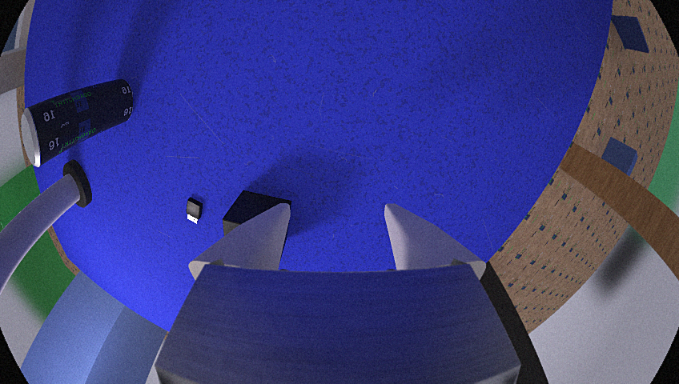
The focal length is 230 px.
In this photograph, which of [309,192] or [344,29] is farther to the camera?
[309,192]

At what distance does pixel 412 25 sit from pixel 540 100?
0.16 m

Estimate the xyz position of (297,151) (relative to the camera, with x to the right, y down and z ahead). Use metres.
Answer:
(-0.038, -0.036, 0.201)

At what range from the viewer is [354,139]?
0.640ft

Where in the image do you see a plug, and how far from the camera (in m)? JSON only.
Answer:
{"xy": [194, 210], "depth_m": 0.226}

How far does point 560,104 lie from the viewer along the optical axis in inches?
6.32

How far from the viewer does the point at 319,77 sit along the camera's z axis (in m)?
0.17

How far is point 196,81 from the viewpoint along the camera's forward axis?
165 millimetres

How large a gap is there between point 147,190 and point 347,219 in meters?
0.26

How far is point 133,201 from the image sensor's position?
0.760ft

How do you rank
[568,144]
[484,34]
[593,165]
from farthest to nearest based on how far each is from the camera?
[593,165] → [568,144] → [484,34]

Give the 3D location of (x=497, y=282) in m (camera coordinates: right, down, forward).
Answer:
(0.966, 0.555, 1.078)

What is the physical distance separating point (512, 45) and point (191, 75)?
1.002 ft

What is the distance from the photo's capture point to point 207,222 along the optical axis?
9.59 inches

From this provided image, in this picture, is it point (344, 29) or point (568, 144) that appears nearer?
point (344, 29)

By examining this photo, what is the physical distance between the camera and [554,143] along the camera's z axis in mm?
185

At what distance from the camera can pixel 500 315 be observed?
937 mm

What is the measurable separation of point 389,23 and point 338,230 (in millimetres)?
206
